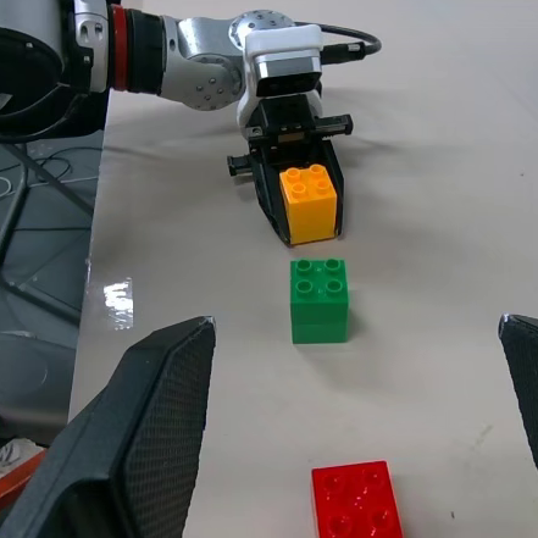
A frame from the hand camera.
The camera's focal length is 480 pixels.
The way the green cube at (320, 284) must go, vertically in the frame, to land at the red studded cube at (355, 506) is down.
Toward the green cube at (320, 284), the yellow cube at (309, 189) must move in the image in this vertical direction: down.
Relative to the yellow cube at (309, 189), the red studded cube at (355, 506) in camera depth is closer.
